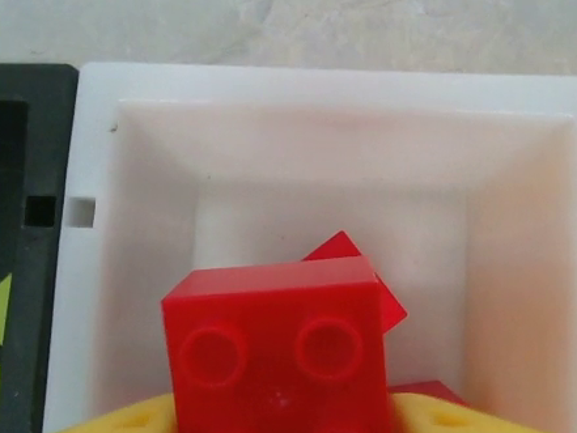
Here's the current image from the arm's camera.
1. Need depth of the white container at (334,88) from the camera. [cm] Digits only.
11.4
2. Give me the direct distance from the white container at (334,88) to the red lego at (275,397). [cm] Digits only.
6.8
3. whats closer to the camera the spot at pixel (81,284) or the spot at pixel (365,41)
spot at pixel (81,284)
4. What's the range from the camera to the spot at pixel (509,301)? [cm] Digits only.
14.2
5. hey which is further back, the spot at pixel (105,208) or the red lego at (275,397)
spot at pixel (105,208)
